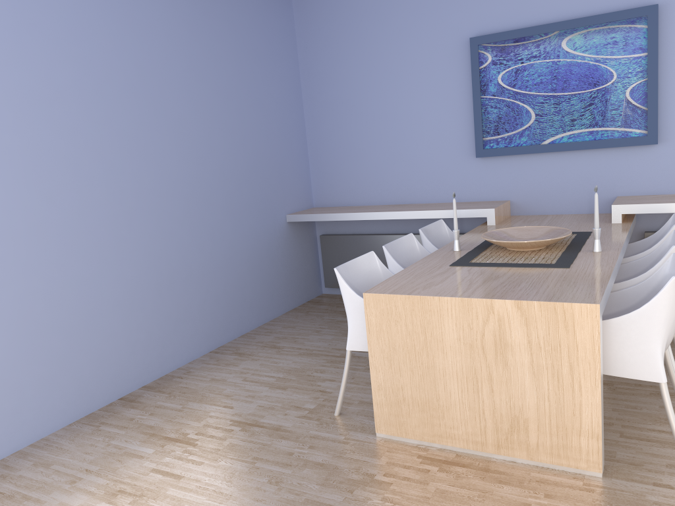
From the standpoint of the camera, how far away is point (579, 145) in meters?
4.20

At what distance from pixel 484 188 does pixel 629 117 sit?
1.14 meters

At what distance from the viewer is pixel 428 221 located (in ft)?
16.3

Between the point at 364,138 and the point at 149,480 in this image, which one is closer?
the point at 149,480

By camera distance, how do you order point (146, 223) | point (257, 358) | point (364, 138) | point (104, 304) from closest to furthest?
1. point (104, 304)
2. point (146, 223)
3. point (257, 358)
4. point (364, 138)

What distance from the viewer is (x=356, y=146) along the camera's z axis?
515 centimetres

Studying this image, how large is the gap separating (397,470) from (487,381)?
0.55 meters

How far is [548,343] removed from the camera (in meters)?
2.32

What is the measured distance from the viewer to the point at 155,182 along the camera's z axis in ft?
12.6

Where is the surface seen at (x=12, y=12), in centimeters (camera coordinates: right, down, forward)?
(-167, -124, 300)

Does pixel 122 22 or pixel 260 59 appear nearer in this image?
pixel 122 22

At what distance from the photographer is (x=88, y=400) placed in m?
3.40

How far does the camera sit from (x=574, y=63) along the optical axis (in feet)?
13.5

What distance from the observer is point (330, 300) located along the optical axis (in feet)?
17.7

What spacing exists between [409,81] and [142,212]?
2409mm

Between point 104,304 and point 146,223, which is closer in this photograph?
point 104,304

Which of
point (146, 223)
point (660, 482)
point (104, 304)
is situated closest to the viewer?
point (660, 482)

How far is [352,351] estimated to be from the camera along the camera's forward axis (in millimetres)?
4008

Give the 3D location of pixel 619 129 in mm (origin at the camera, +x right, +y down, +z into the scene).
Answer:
(1960, -858, 4056)

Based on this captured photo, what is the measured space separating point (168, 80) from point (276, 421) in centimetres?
236

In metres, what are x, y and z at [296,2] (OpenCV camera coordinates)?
(-0.36, -2.21, 5.16)

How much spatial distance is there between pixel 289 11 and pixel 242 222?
1.98 meters

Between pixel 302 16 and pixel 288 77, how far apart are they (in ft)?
1.84
